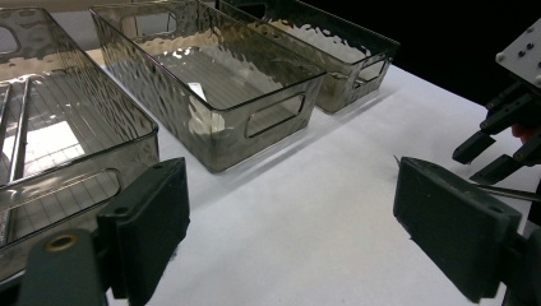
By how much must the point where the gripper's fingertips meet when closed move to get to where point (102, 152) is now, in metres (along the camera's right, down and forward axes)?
(-0.113, -0.008, 0.057)

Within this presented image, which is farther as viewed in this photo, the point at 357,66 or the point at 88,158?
the point at 357,66

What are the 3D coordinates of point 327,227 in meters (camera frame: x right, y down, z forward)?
(0.051, 0.067, 0.249)

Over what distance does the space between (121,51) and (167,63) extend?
0.342 feet

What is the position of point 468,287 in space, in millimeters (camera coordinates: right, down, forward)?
(48, 32, 66)

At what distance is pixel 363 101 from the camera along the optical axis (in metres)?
0.428

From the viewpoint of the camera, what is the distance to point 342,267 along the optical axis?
0.223m

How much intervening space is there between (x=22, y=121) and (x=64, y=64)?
0.106 m

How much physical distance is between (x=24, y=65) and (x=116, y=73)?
100mm

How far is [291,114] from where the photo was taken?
14.43 inches

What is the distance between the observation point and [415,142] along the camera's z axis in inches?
14.58

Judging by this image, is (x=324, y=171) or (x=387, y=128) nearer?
(x=324, y=171)

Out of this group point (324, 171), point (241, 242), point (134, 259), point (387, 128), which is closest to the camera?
point (134, 259)

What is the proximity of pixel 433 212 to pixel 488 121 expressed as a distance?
0.971 ft

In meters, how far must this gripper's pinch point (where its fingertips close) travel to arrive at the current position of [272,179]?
0.168

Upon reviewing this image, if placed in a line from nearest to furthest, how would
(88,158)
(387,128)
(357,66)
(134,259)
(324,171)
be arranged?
(134,259)
(88,158)
(324,171)
(357,66)
(387,128)

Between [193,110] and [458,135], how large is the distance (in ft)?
1.239

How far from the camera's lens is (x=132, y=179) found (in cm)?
19.9

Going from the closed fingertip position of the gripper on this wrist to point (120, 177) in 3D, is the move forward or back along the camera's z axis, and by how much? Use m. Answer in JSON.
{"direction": "forward", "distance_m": 0.077}

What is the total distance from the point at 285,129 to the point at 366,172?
104mm

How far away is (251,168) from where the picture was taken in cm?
28.6

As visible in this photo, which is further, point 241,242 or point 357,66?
point 357,66

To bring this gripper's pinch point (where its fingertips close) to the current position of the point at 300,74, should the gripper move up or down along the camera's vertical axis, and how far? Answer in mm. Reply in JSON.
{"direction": "up", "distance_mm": 102}

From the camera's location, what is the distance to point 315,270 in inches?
8.55

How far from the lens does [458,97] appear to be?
496 mm

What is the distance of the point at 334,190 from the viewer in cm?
28.3

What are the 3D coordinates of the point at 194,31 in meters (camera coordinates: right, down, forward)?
(-0.122, -0.197, 0.444)
